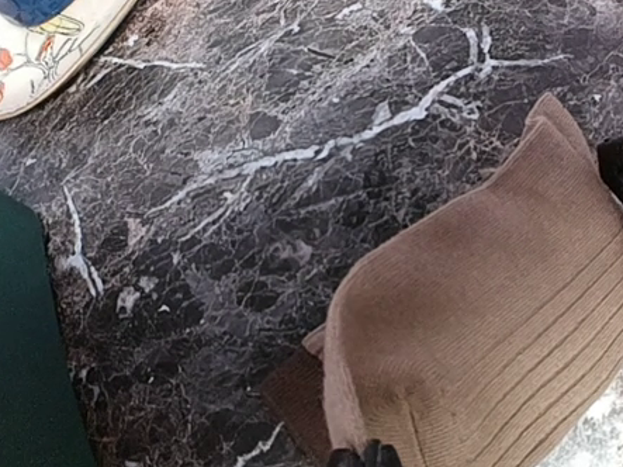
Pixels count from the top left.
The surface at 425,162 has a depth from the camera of 21.5 cm.
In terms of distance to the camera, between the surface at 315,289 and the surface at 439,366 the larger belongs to the surface at 315,289.
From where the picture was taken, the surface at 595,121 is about 20.1 cm away.
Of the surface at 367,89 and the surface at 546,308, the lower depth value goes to the surface at 546,308.
